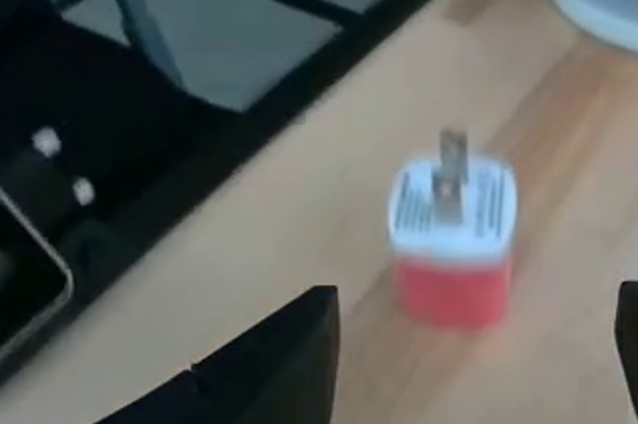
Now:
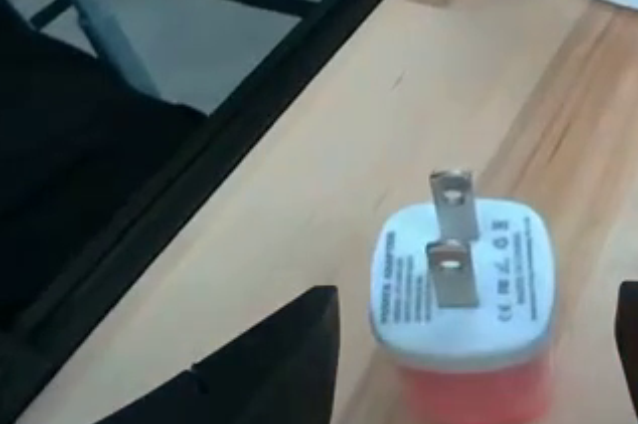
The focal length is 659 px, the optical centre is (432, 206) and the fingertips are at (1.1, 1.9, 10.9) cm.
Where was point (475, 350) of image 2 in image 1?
[457, 255]
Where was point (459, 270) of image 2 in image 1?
[452, 196]
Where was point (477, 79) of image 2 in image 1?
[484, 83]
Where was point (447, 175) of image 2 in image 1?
[453, 133]
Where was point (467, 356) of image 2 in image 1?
[451, 258]
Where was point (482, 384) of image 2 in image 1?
[458, 283]
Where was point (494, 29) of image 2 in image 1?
[502, 47]
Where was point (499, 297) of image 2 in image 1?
[477, 221]
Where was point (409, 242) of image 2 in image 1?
[419, 181]
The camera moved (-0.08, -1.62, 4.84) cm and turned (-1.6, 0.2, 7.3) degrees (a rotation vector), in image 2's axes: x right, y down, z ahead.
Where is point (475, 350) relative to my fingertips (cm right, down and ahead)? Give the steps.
Same point in image 1: (457, 255)
Lens distortion: small
Without the rotation = (457, 255) rotated by (1.6, -0.2, -7.3) degrees = (460, 233)
Shift in y = 233 − 350 = -117 px
Pixels from centre = 233 − 206 = 27 px
Depth = (focal length × move down − pixels from centre × move ahead) ÷ shift = (659 × (-1.62) − 27 × 4.84) ÷ (-117) = (-1067.58 − 130.68) ÷ (-117) = -1198.26 ÷ (-117) = 10.2 cm
Right of the camera = (x − centre x) × depth ÷ focal length = (475 − 432) × 10.2 ÷ 659 = 0.7 cm
Down from the camera = (y − centre y) × depth ÷ focal length = (350 − 206) × 10.2 ÷ 659 = 2.2 cm
From the fingertips = (right, down, depth) − fingertips = (0.7, 2.2, 10.2) − (1.1, 1.9, 10.9) = (-0.4, 0.3, -0.7) cm
Between the fingers? yes
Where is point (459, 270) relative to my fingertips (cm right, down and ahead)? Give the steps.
Same point in image 1: (452, 196)
Lens distortion: small
Without the rotation = (452, 196) rotated by (1.6, -0.2, -7.3) degrees = (447, 175)
Shift in y = 175 − 270 = -95 px
Pixels from centre = 175 − 206 = -31 px
Depth = (focal length × move down − pixels from centre × move ahead) ÷ shift = (659 × (-1.62) − (-31) × 4.84) ÷ (-95) = (-1067.58 − (-150.04)) ÷ (-95) = -917.54 ÷ (-95) = 9.7 cm
Right of the camera = (x − centre x) × depth ÷ focal length = (459 − 432) × 9.7 ÷ 659 = 0.4 cm
Down from the camera = (y − centre y) × depth ÷ focal length = (270 − 206) × 9.7 ÷ 659 = 0.9 cm
From the fingertips = (right, down, depth) − fingertips = (0.4, 0.9, 9.7) − (1.1, 1.9, 10.9) = (-0.7, -1.0, -1.2) cm
Between the fingers? maybe
